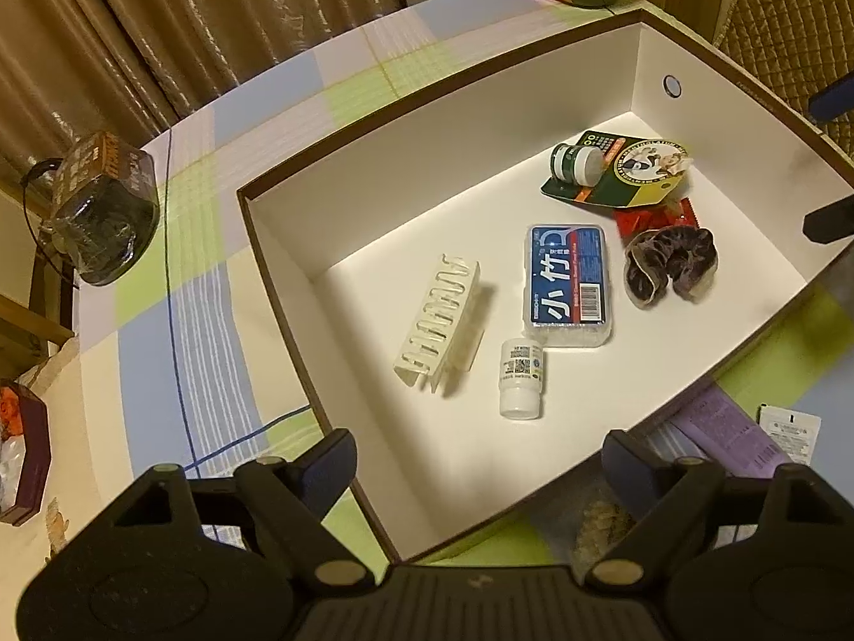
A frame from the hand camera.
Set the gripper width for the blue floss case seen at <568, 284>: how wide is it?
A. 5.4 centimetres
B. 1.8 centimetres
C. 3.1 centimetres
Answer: A.
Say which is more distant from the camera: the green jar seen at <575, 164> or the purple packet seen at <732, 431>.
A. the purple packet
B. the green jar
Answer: B.
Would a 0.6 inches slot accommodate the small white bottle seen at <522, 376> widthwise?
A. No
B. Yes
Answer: A.
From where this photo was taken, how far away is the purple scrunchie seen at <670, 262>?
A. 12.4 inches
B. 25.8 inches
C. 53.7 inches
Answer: A.
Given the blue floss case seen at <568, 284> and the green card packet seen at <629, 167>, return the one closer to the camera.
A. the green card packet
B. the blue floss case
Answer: B.
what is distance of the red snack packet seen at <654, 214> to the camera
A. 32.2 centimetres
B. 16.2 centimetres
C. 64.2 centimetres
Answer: A.
